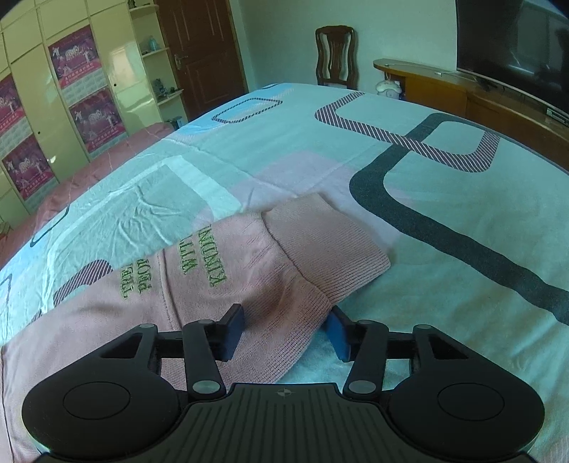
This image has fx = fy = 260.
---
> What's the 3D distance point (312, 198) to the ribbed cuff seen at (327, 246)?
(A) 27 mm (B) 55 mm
(B)
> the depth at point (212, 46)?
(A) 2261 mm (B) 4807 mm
(A)
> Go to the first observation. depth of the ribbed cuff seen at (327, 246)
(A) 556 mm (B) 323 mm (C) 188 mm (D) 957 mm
(C)
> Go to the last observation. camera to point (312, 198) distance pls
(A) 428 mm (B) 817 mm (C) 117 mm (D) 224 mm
(D)
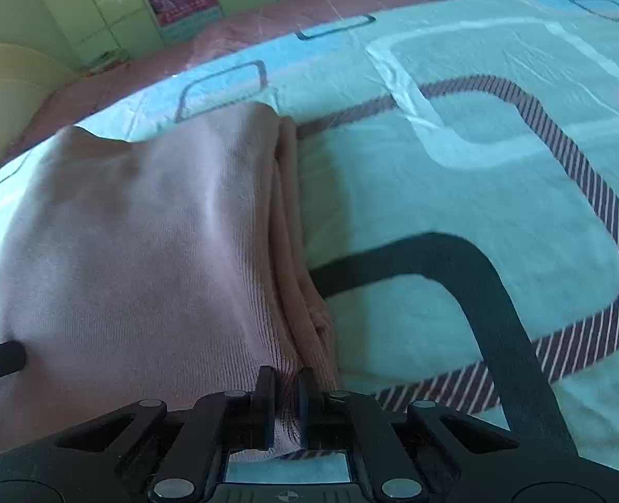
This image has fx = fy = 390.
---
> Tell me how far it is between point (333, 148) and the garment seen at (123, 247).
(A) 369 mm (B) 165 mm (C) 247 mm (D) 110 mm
(B)
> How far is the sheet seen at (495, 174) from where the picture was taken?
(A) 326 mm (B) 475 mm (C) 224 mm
(C)
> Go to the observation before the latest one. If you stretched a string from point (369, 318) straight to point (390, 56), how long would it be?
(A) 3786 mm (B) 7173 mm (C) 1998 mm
(C)
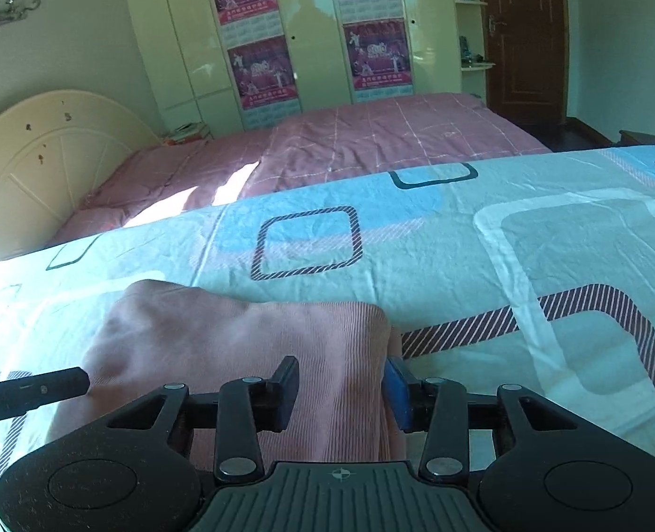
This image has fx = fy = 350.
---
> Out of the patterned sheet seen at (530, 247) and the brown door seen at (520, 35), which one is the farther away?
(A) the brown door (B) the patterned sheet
(A)
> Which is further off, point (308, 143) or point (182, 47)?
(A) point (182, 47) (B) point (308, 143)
(A)
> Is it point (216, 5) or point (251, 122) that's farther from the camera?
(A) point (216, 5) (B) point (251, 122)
(B)
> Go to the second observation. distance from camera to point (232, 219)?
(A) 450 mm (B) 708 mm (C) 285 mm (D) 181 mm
(D)
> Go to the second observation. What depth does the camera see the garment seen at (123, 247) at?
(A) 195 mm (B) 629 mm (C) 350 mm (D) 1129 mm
(A)
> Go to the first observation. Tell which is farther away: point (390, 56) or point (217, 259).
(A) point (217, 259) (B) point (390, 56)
(B)
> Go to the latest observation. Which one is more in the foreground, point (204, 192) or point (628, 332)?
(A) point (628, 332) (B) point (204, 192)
(A)
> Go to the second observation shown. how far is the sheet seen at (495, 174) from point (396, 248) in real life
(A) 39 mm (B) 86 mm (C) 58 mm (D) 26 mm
(B)
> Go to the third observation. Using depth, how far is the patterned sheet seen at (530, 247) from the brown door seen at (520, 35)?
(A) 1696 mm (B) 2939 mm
(B)
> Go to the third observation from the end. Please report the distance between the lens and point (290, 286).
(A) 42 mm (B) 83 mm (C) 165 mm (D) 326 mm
(C)
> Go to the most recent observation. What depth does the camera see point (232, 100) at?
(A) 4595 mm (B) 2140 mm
(B)
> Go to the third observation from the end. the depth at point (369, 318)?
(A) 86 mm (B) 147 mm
(B)
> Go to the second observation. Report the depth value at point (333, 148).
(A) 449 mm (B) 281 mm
(B)
